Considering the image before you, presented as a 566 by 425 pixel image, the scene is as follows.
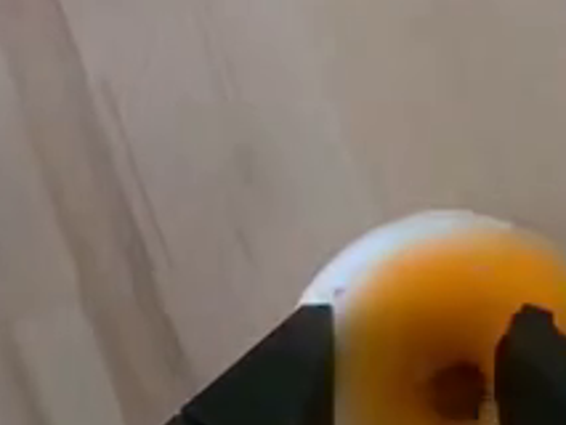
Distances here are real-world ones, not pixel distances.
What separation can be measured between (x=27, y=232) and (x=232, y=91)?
33 millimetres

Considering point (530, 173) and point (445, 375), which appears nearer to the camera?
point (445, 375)

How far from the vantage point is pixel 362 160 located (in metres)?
0.123

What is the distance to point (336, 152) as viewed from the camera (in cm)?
12.2

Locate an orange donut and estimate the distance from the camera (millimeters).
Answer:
(445, 394), 105 millimeters

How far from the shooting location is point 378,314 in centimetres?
10.4

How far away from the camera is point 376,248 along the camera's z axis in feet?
0.353

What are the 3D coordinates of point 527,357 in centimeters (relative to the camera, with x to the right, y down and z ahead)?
(2.6, 1.5, 9.0)

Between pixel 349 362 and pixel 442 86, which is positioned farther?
pixel 442 86

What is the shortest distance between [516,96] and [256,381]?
6.8 centimetres

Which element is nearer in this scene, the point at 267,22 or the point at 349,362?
the point at 349,362

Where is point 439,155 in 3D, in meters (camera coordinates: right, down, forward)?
(0.023, -0.008, 0.125)

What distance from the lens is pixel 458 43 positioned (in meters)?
0.127

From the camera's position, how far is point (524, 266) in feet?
0.346

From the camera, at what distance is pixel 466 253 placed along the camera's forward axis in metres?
0.106

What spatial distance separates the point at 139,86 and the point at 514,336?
6.0cm

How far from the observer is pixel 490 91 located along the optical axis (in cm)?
12.7

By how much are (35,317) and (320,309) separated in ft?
0.124
